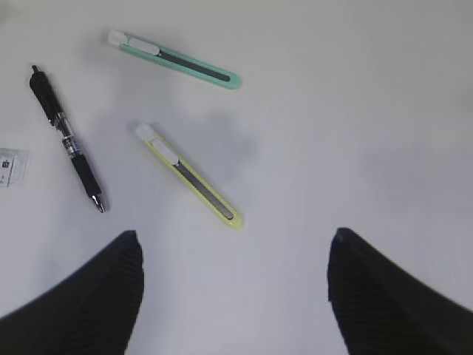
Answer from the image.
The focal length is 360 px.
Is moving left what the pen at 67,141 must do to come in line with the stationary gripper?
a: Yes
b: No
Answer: b
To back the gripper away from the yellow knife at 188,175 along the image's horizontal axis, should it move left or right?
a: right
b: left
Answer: a
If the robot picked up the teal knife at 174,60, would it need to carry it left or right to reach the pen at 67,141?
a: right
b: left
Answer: b
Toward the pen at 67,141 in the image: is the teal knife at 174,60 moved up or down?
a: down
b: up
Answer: a
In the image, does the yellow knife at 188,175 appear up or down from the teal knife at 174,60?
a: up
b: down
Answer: b
